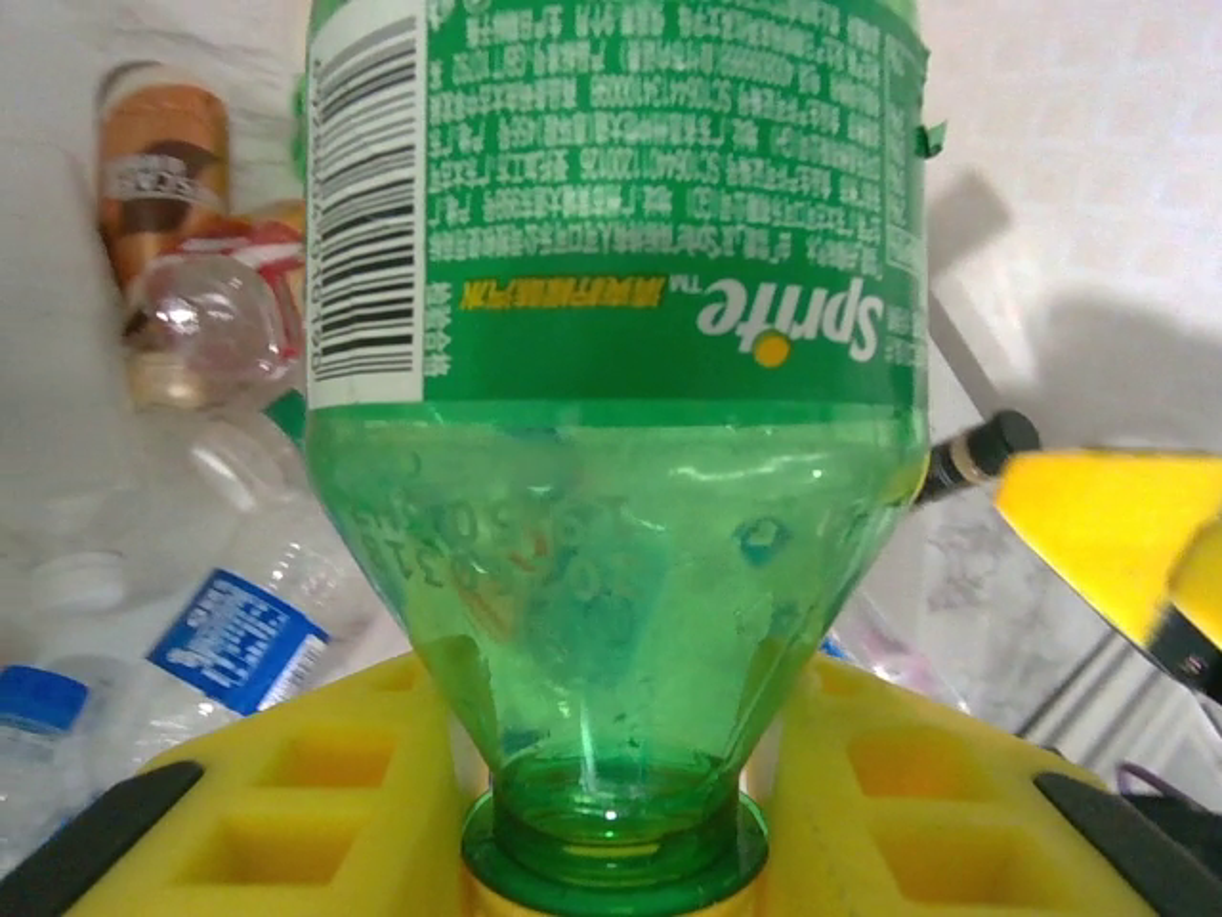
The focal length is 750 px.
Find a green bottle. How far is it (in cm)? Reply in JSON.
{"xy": [617, 447], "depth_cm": 5.6}
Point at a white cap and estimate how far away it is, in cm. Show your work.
Location: (73, 583)
Edge pixels: (79, 553), (79, 614)
Size in pixels = 614 - 553 = 61 px
Actual size ≈ 2.4 cm
Depth = focal length * actual size / size in pixels = 750 * 2.4 / 61 = 29.5 cm
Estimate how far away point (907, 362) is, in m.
0.07
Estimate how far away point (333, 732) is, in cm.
7.1
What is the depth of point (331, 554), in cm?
32.7
